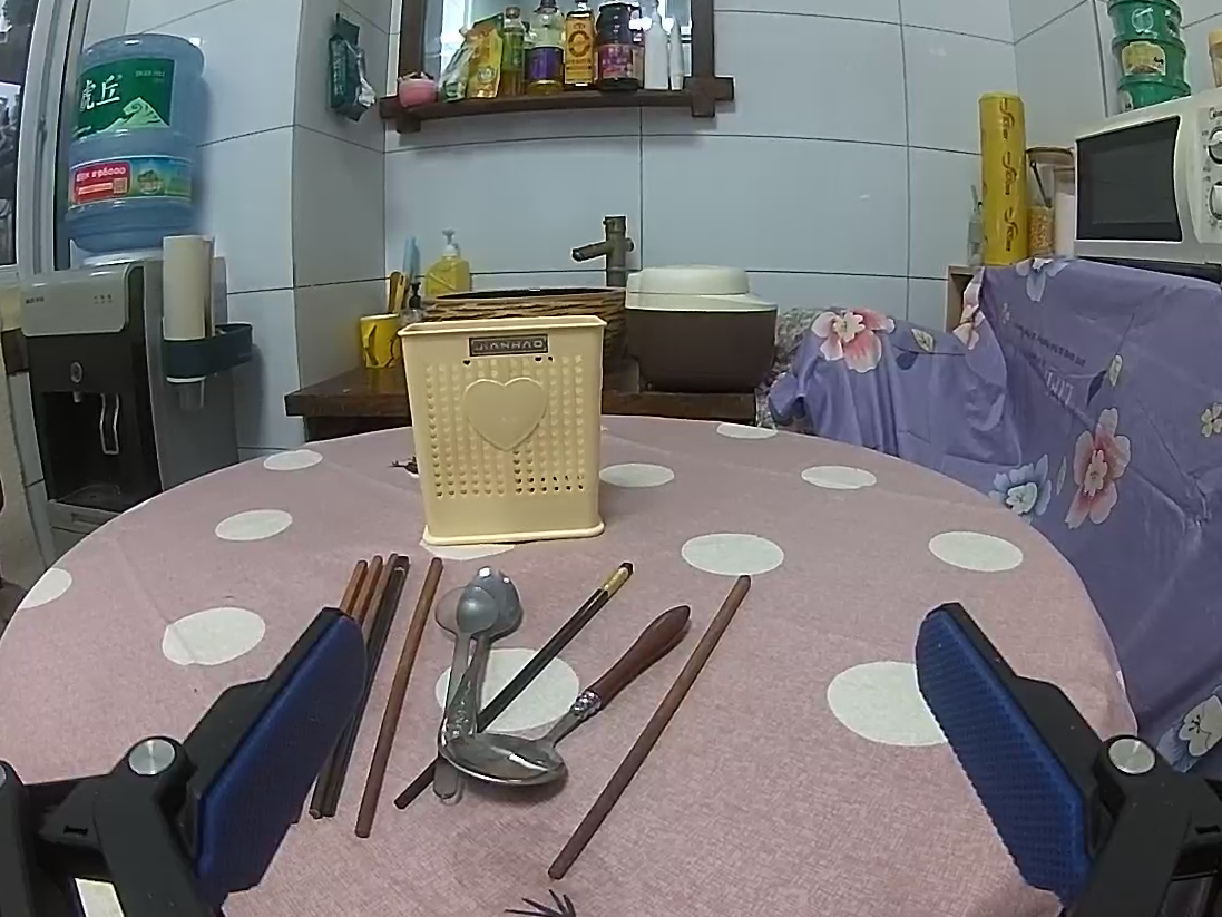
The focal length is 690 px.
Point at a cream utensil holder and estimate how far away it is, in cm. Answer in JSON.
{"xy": [505, 397], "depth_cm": 46.1}
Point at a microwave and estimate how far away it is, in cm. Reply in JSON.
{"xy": [1154, 171], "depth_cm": 75.7}
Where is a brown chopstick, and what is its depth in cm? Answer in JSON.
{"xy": [740, 588], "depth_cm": 40.0}
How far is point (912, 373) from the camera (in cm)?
98.4
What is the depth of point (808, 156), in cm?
138.6
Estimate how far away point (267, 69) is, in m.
1.010
